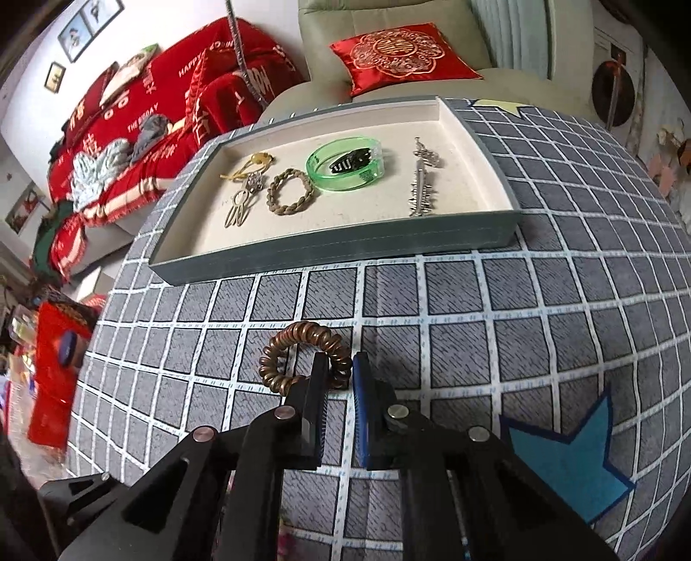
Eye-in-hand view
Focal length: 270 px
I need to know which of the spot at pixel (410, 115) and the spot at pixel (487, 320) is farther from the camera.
spot at pixel (410, 115)
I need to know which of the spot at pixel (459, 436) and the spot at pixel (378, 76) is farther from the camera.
spot at pixel (378, 76)
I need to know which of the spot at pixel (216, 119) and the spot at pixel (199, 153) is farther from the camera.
spot at pixel (216, 119)
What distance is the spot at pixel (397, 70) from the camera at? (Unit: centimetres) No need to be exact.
56
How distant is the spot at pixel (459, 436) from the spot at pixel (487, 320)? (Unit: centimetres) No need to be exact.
9
